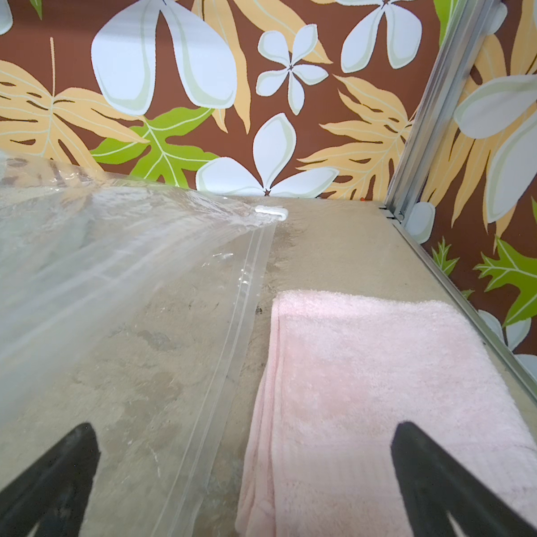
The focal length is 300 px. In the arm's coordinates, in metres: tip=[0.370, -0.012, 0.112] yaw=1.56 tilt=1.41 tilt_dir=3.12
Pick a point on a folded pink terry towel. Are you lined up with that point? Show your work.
Folded pink terry towel: at (373, 371)
Going straight down, the gripper lands: below the image
Gap right in the image ≈ 0.092 m
Gap up in the image ≈ 0.081 m
Image right, in the arm's axes = (cos(yaw), sin(yaw)) = (cos(1.56), sin(1.56)) = (0.011, 1.000)
Image up, in the arm's axes = (-sin(yaw), cos(yaw)) = (-1.000, 0.011)
Move = gap right × image right + gap up × image up = 0.092 × (0.011, 1.000) + 0.081 × (-1.000, 0.011) = (-0.080, 0.093) m
Target = tip + move = (0.370, -0.012) + (-0.080, 0.093) = (0.290, 0.081) m
Distance to move = √((-0.080)² + 0.093²) = 0.123 m
Lined up (within 0.02 m)? 0.123 ≥ 0.02, so no
